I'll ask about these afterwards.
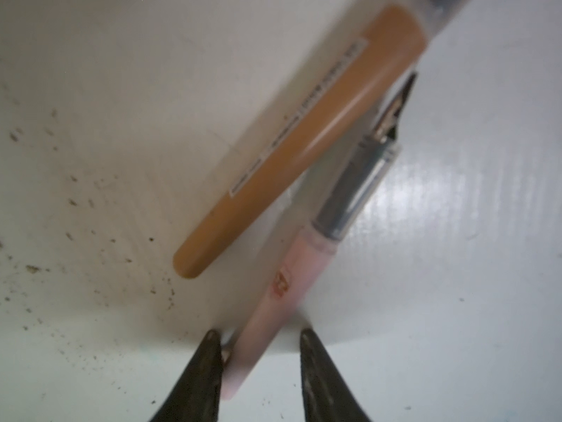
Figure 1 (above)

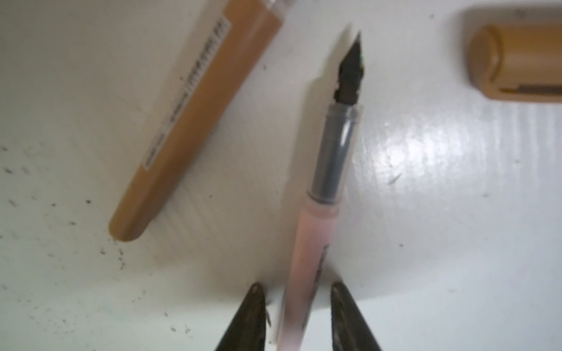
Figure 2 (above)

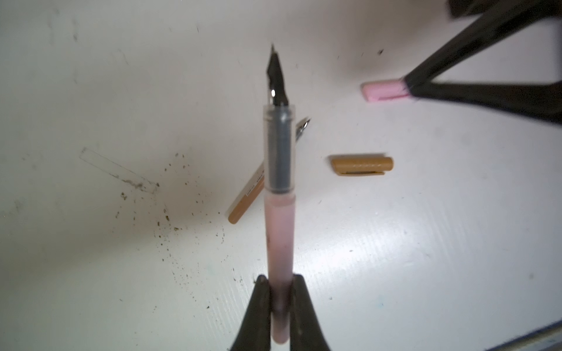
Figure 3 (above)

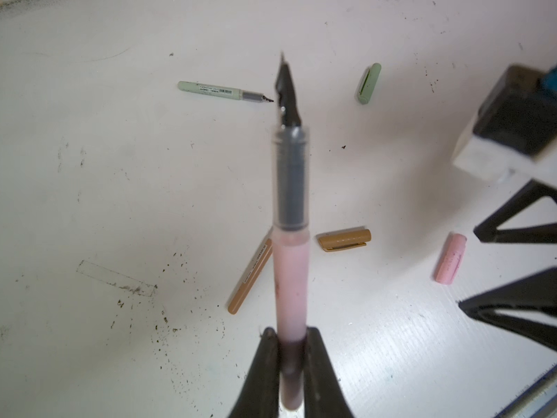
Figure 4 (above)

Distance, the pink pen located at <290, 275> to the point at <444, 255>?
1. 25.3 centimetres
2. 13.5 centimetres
1
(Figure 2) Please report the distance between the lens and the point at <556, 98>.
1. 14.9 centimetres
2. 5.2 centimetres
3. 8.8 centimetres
2
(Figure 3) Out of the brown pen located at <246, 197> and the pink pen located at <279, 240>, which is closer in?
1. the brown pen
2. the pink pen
2
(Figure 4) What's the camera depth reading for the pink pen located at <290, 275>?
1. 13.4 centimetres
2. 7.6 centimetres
2
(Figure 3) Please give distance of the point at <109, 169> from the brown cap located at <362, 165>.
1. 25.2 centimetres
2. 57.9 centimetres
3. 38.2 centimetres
1
